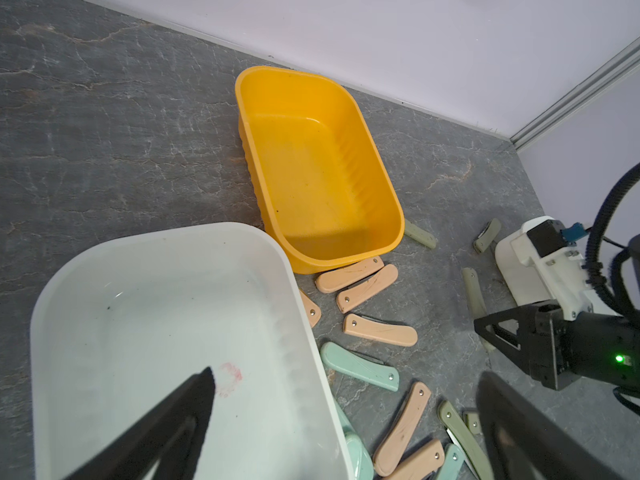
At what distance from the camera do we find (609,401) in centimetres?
44.2

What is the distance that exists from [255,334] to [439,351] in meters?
0.238

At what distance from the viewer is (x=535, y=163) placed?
0.687 m

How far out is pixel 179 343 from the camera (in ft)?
0.812

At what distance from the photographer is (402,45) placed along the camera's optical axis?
1.554 feet

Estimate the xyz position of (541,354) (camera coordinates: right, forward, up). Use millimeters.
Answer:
(204, 236, -99)

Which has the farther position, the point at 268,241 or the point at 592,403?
the point at 592,403

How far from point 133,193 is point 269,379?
22.0 cm

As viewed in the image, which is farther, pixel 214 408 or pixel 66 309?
pixel 214 408

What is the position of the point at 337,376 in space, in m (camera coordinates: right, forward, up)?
(0.020, 0.288, -0.136)

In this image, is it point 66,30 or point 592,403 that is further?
point 592,403

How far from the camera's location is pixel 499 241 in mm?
495

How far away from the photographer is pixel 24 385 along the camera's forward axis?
0.207m

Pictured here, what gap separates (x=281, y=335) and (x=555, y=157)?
0.796 m

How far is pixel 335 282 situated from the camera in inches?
12.54

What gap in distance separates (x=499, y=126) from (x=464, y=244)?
436 millimetres

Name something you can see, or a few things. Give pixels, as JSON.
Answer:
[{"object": "empty white box", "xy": [156, 232]}]

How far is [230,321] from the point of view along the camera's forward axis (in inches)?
10.63
